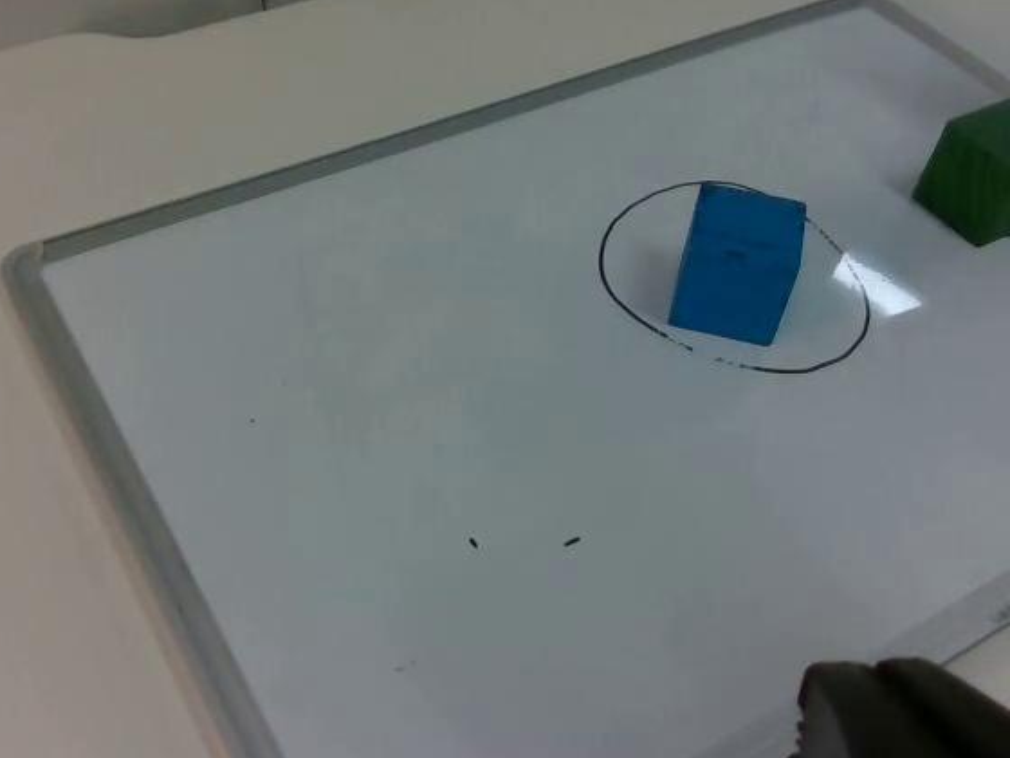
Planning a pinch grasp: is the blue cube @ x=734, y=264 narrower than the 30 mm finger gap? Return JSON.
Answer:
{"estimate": false}
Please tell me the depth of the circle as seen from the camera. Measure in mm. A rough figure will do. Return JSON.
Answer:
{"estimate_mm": 546}
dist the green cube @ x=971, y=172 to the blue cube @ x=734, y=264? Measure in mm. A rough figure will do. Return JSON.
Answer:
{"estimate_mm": 166}
